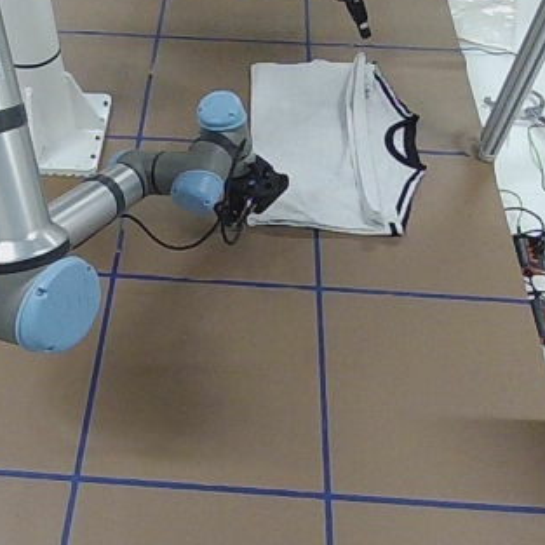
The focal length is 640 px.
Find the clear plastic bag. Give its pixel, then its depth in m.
(490, 9), 1.969 m
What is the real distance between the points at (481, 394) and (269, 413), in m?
0.37
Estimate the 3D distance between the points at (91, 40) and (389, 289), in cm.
104.5
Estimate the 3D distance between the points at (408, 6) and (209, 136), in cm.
111.4
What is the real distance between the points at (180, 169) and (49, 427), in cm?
47.8
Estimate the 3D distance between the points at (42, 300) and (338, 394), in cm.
60.3
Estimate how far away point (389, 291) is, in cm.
123.7
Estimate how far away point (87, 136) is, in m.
1.46
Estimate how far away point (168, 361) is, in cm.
114.7
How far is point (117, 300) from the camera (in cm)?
122.2
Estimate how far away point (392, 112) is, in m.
1.54
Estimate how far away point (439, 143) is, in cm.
148.3
